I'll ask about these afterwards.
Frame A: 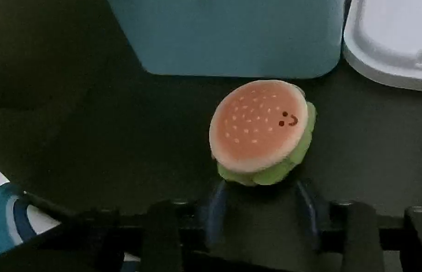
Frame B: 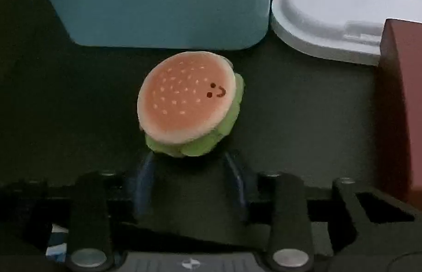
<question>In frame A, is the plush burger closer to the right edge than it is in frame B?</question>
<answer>yes</answer>
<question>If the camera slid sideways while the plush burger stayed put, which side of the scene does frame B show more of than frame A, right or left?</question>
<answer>right</answer>
